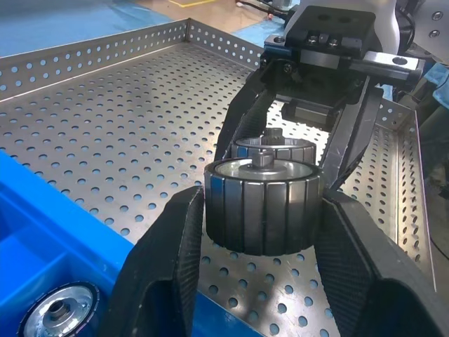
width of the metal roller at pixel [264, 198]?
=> About 4.0 centimeters, judging by the image.
